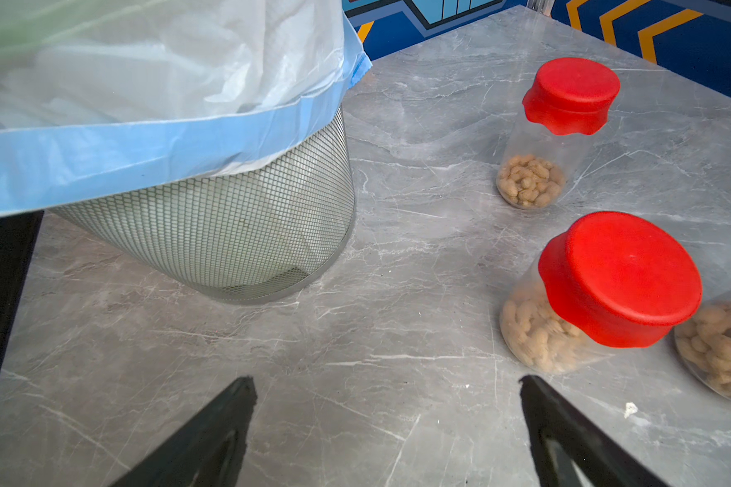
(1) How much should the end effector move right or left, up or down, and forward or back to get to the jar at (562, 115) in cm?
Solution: 14.7 right / 6.6 up / 19.2 forward
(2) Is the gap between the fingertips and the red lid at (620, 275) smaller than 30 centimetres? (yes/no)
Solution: Yes.
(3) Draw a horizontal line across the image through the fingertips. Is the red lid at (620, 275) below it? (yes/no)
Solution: No.
